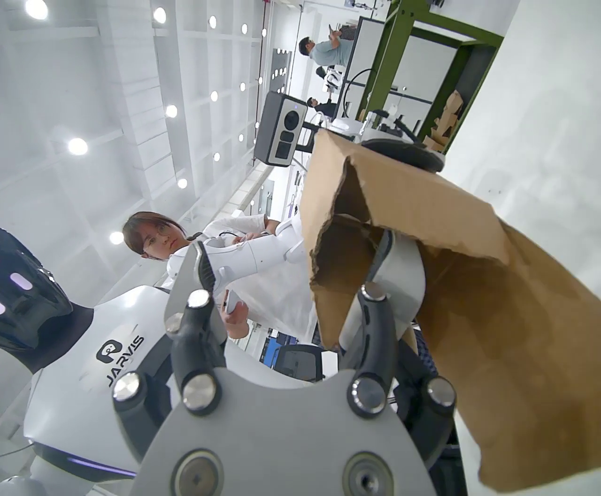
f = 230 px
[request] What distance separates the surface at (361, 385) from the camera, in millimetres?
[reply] 57 millimetres
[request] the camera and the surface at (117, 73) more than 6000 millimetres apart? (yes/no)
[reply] no
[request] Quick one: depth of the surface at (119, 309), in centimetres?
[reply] 37.6 centimetres
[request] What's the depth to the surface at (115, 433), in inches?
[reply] 10.4 inches
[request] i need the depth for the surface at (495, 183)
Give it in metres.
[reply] 0.331 metres
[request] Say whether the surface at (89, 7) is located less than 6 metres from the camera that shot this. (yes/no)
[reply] yes
